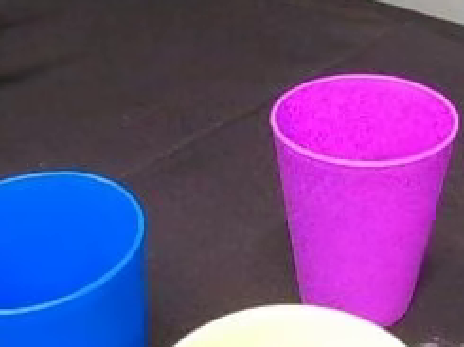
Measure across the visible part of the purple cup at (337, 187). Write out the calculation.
True size ~ 5.5 cm
Edges: (278, 172), (434, 212)
Size in the image = sqrt((434 - 278)**2 + (212 - 172)**2) = 161 px
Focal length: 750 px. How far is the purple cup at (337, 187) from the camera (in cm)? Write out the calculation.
Distance = focal length * true size / size in the image = 750 * 5.5 / 161 = 25.6 cm
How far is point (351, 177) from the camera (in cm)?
23.3
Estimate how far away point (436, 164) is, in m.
0.238
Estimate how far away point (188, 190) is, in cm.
36.7
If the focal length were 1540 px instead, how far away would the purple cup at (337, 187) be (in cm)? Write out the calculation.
Distance = focal length * true size / size in the image = 1540 * 5.5 / 161 = 52.6 cm
